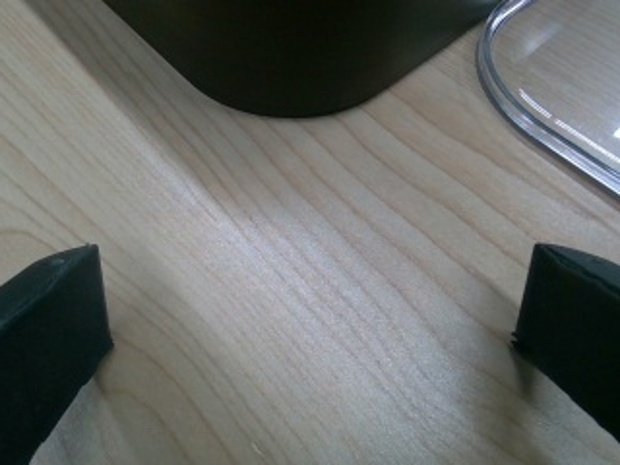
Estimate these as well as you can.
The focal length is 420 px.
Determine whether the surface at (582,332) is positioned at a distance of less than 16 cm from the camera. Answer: yes
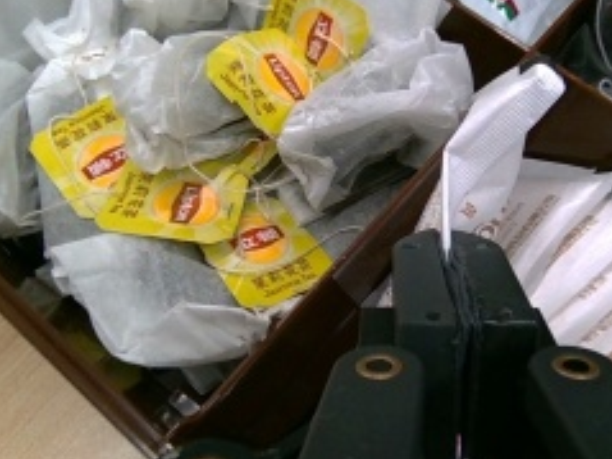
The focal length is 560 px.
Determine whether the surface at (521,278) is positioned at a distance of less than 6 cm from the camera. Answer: no
